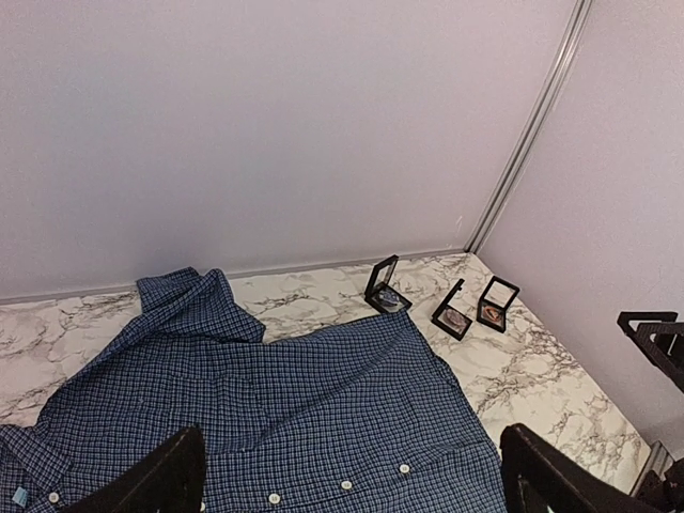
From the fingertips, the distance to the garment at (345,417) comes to 39cm.
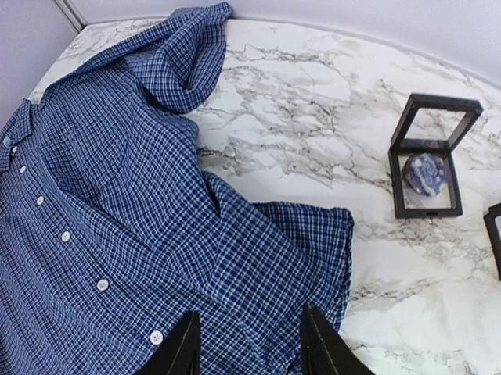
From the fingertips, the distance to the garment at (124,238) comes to 18cm.
